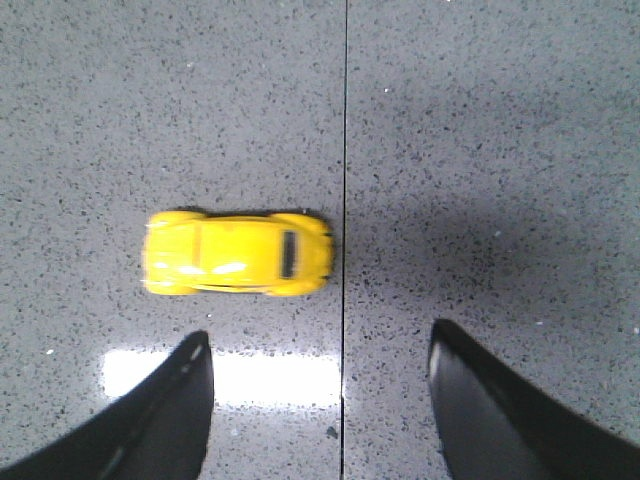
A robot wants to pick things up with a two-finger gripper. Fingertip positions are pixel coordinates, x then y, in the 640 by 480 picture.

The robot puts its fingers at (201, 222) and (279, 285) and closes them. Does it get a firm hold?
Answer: No

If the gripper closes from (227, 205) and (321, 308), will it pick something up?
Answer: No

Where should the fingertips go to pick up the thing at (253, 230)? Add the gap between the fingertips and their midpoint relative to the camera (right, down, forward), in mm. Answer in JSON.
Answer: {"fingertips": [[236, 308], [238, 200]], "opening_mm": 63, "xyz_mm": [-46, 15, 284]}

